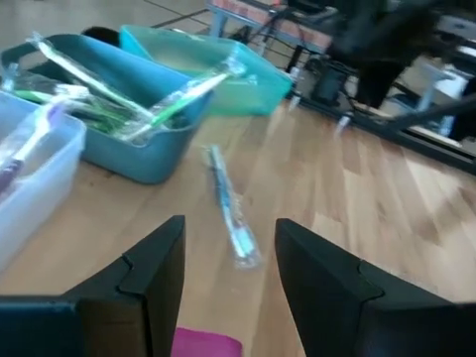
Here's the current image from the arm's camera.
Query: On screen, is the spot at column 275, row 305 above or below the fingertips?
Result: below
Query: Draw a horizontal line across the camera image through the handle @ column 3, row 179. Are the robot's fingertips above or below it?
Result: below
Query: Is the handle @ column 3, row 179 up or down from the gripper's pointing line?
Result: down
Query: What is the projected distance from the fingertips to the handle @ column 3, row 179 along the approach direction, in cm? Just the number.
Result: 11.5
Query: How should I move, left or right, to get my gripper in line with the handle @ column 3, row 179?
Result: left
